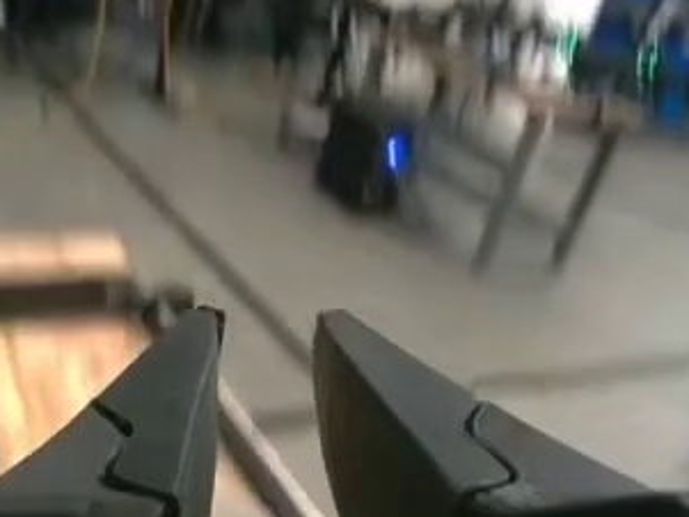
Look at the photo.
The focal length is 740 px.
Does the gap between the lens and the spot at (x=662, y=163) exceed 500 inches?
No

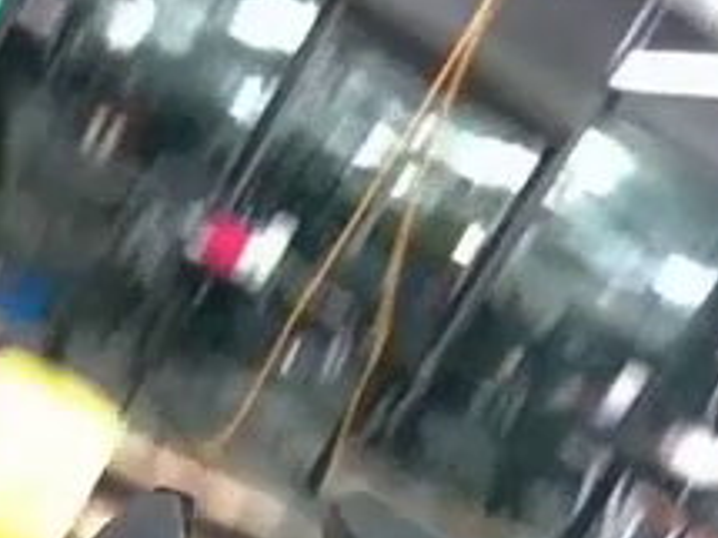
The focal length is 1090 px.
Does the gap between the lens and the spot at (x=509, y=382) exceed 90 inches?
Yes

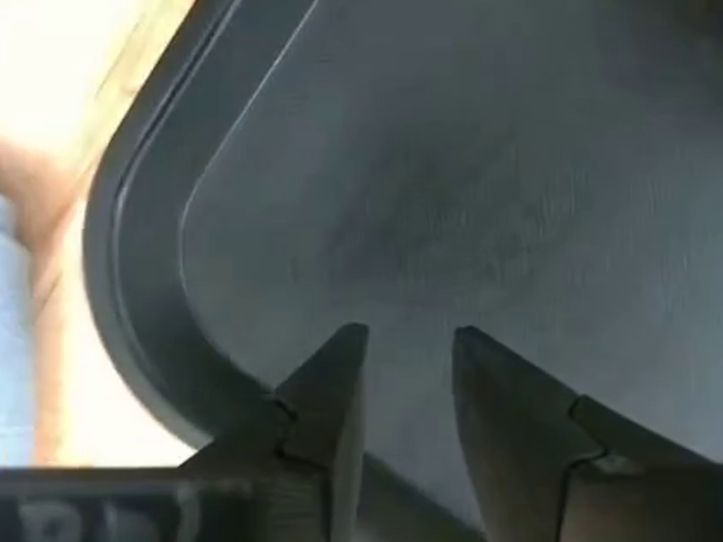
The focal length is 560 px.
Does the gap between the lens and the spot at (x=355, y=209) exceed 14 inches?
No

